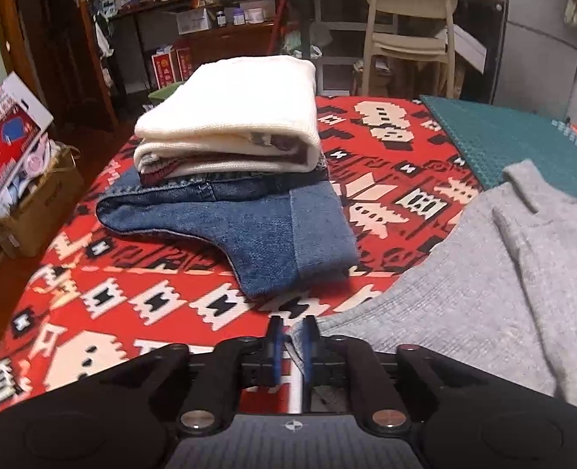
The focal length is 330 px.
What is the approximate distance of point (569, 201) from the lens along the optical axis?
0.23 m

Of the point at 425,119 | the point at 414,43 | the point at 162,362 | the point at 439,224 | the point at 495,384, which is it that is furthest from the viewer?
the point at 414,43

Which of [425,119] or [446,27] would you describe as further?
[446,27]

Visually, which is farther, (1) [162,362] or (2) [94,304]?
(2) [94,304]

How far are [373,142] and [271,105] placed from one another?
0.447 feet

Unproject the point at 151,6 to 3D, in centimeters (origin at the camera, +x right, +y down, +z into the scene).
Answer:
(-76.5, -127.9, 136.0)

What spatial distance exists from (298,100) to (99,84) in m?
1.85

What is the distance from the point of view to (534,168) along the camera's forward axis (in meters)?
0.24

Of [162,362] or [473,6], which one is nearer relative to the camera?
[162,362]

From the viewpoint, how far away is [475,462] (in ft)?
0.13

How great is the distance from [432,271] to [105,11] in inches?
84.29

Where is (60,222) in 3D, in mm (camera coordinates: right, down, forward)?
(-970, -61, 1137)

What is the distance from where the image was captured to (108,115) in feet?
5.44

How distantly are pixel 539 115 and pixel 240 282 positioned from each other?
568 mm

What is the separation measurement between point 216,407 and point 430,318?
14.3 cm

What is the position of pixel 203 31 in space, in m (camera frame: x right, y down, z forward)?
(-0.448, -1.070, 1.422)

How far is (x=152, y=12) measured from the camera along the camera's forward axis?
1.63m

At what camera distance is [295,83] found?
0.28m

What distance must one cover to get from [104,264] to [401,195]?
0.24 m

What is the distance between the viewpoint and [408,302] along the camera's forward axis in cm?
17.6

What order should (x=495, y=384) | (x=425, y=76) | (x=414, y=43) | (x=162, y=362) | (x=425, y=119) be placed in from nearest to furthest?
(x=495, y=384) < (x=162, y=362) < (x=425, y=119) < (x=414, y=43) < (x=425, y=76)

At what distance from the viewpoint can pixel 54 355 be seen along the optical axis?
161 millimetres

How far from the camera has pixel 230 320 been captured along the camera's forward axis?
0.18 m
